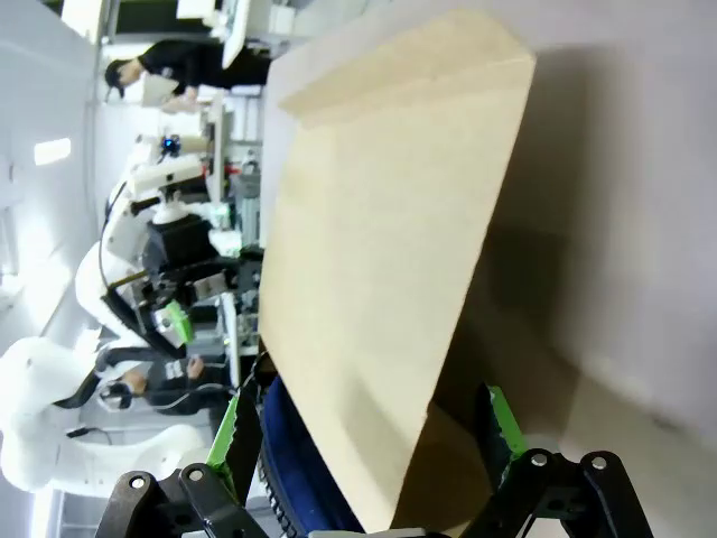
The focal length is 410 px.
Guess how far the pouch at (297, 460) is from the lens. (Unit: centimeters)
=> 23.8 cm
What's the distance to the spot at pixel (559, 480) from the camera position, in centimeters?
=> 8.8 cm
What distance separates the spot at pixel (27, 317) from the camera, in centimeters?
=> 258.4 cm
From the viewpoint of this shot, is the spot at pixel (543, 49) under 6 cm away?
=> no
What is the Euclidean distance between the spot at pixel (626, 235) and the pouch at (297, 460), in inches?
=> 8.6 in
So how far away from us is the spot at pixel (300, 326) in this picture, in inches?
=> 9.3 in
